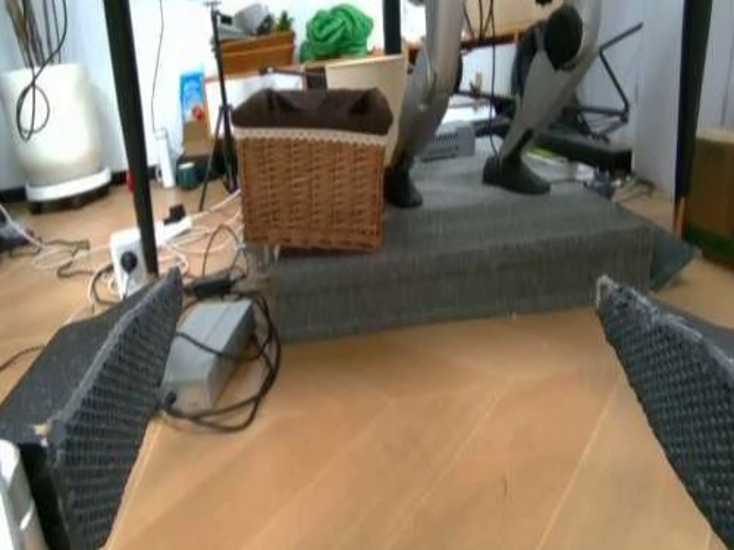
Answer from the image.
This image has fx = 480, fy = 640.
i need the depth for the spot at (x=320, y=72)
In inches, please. Somewhere near 87.9 in.
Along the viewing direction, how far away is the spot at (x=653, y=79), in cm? Somewhere near 158.9 cm.
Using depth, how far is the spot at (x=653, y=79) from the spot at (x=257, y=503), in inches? It's about 62.9 in.
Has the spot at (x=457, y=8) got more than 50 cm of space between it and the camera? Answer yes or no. yes
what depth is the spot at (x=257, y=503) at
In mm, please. It's about 638 mm away.
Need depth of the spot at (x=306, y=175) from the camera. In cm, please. The spot at (x=306, y=175) sits about 95.4 cm away.
